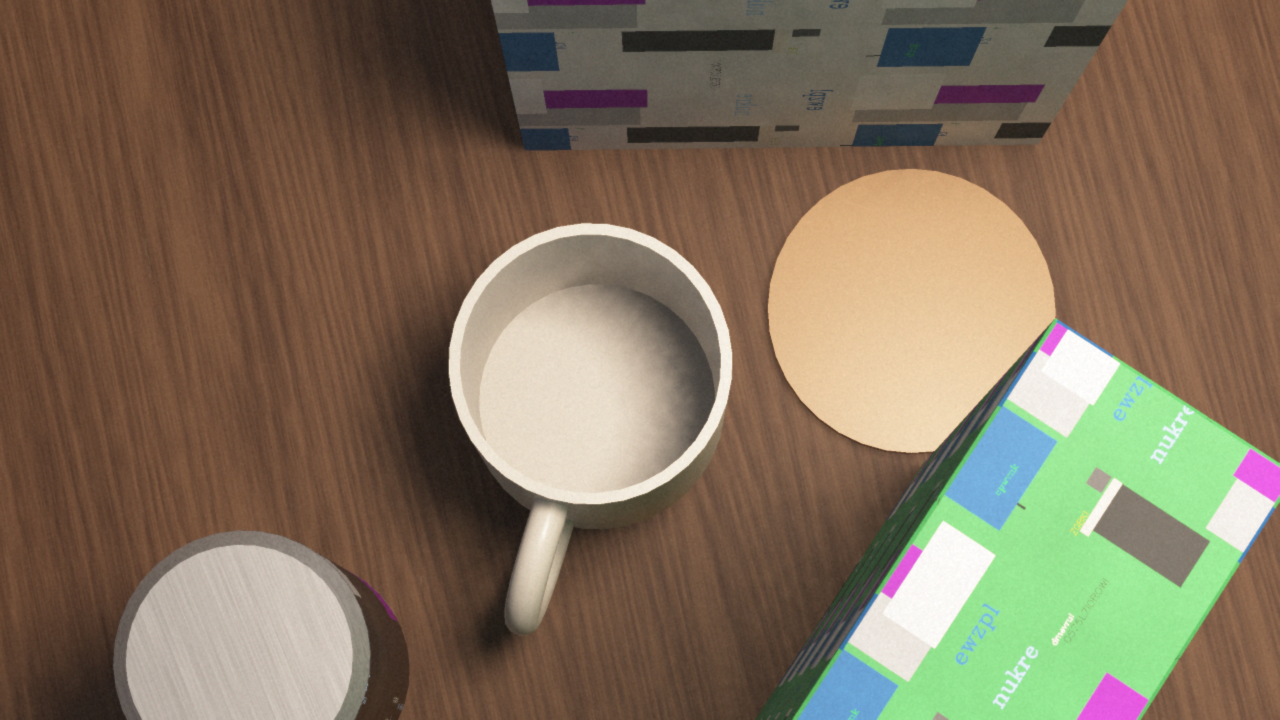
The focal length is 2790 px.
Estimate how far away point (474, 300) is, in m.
0.76
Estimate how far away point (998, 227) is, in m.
0.84
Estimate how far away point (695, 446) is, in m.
0.75
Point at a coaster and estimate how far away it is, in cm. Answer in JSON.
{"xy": [905, 305], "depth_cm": 84.2}
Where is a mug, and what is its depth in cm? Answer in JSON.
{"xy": [588, 388], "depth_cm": 84.0}
